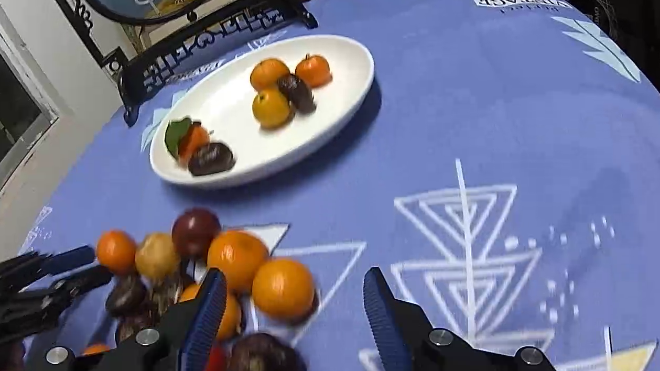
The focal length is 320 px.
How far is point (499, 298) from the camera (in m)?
0.14
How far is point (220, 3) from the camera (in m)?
1.20
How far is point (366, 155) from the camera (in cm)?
25.5
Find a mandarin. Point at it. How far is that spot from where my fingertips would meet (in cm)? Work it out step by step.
Where the fingertips would meet: pixel (298, 282), depth ≈ 12.9 cm
Mandarin: pixel (283, 287), depth ≈ 17.1 cm
Ahead = object depth - fingertip depth = 17.1 - 12.9 = 4.2 cm
Right of the fingertips ≈ -0.8 cm
Down from the fingertips ≈ 1.5 cm
Total distance = √(ahead² + right² + down²) = √(4.2² + (-0.8)² + 1.5²) = 4.5 cm
